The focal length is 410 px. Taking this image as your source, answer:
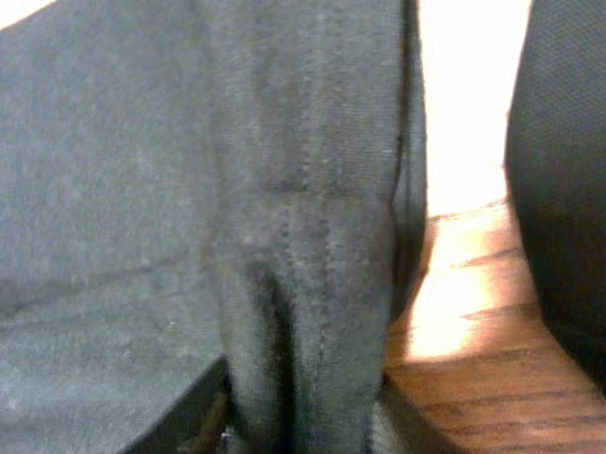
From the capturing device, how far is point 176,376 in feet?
0.345

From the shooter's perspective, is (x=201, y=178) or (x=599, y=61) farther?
(x=201, y=178)

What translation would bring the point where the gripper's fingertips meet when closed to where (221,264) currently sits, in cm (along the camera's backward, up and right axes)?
(-0.1, 2.6, -1.7)

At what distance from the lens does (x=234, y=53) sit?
0.100 metres

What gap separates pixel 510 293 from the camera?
9.1 cm

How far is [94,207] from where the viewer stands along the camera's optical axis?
0.118 meters

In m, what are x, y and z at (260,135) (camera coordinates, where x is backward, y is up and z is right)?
(-0.096, 0.021, -0.010)

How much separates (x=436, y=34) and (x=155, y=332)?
10.3 centimetres

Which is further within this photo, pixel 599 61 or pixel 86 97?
pixel 86 97

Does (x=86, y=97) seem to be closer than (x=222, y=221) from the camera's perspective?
No

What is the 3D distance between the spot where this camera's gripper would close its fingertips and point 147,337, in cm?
4.2

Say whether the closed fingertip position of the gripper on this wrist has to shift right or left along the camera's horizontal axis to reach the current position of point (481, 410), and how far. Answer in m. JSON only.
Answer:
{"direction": "right", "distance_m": 0.042}

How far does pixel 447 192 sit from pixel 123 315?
0.091 meters

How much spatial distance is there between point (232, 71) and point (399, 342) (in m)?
0.077

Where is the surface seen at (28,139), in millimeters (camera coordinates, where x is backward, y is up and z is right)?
(-127, 28, -88)

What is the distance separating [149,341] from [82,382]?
0.027 metres

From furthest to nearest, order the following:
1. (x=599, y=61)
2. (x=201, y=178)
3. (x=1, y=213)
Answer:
(x=1, y=213) > (x=201, y=178) > (x=599, y=61)

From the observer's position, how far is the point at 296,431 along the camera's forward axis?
8.5 cm

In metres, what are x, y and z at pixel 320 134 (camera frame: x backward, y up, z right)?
(-0.091, 0.021, 0.004)

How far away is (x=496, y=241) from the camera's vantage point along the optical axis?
9.2 cm

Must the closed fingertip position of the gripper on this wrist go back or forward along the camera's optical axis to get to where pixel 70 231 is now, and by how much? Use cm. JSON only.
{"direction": "forward", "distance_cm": 2.6}

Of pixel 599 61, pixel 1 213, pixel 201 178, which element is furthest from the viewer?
pixel 1 213

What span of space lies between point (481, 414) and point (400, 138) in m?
0.064

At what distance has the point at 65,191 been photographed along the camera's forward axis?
0.122 meters

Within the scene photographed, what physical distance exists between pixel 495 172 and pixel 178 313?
0.084 m

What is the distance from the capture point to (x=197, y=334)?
0.337 feet

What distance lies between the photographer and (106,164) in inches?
4.63
